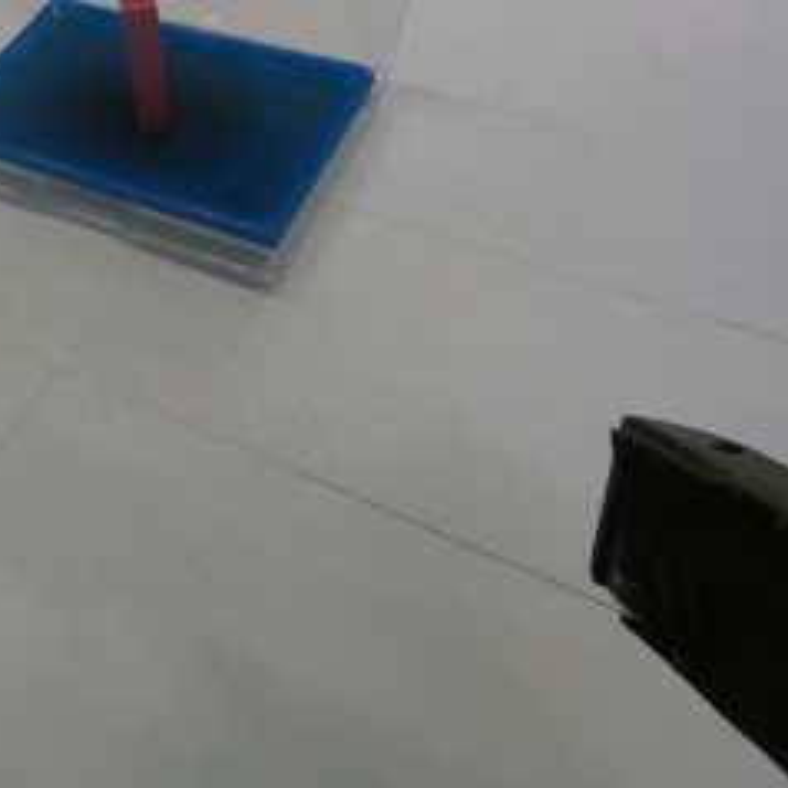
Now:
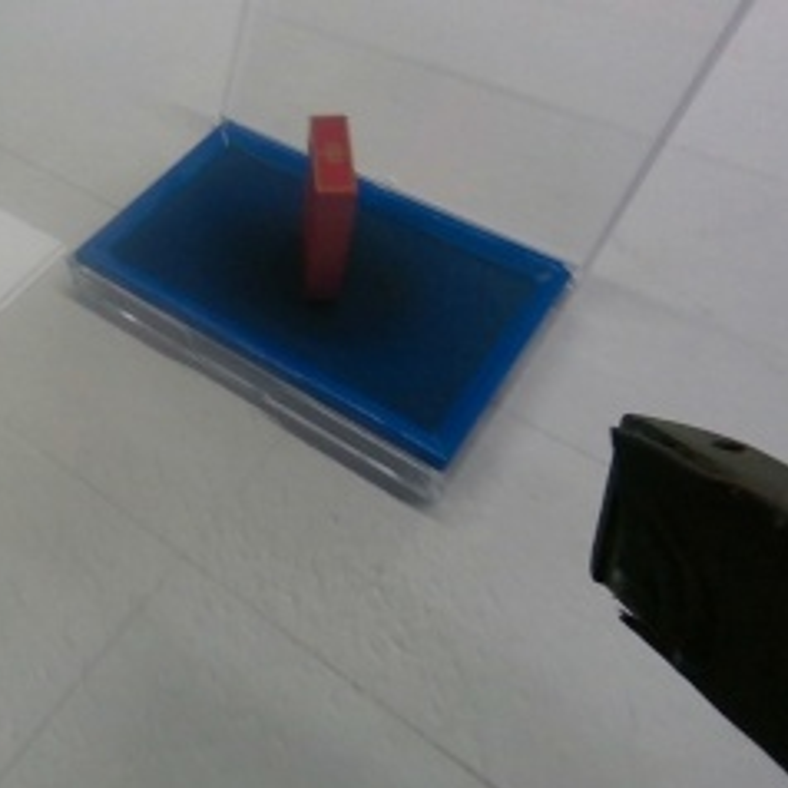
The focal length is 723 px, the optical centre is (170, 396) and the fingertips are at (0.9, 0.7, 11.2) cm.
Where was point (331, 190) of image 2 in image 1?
[140, 33]
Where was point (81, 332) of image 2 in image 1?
out of view
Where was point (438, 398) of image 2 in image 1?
[266, 193]
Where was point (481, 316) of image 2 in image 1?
[298, 121]
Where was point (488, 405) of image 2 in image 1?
[312, 193]
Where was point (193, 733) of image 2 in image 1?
[82, 502]
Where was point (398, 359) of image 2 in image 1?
[229, 167]
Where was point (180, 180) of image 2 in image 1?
[18, 54]
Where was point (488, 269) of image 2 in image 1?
[301, 84]
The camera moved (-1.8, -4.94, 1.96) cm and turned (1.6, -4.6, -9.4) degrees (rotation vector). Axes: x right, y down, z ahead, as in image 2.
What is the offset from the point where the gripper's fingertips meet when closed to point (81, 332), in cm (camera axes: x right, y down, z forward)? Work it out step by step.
Match in image 1: out of view, so can't triangulate
Estimated depth ≈ 23.9 cm
Right of the camera = (x − centre x) × depth / focal length = (81 − 170) × 23.9 / 723 = -2.9 cm
Down from the camera = (y − centre y) × depth / focal length = (332 − 396) × 23.9 / 723 = -2.1 cm
From the fingertips = (right, down, depth) − fingertips = (-2.9, -2.1, 23.9) − (0.9, 0.7, 11.2) = (-3.8, -2.8, 12.7) cm
Between the fingers? no
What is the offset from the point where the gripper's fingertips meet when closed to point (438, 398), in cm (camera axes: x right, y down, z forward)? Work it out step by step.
Match in image 1: (266, 193)
Lens distortion: small
Without the rotation = (266, 193) rotated by (-1.6, 4.6, 9.4) degrees = (355, 235)
Disparity in y = 235 − 398 = -163 px
Pixels from centre = 235 − 396 = -161 px
Depth = (focal length × move down − pixels from centre × move ahead) / disparity = (723 × (-4.94) − (-161) × 1.96) / (-163) = (-3571.62 − (-315.56)) / (-163) = -3256.06 / (-163) = 20.0 cm
Right of the camera = (x − centre x) × depth / focal length = (438 − 170) × 20.0 / 723 = 7.4 cm
Down from the camera = (y − centre y) × depth / focal length = (398 − 396) × 20.0 / 723 = 0.1 cm
From the fingertips = (right, down, depth) − fingertips = (7.4, 0.1, 20.0) − (0.9, 0.7, 11.2) = (6.5, -0.6, 8.8) cm
Between the fingers? no
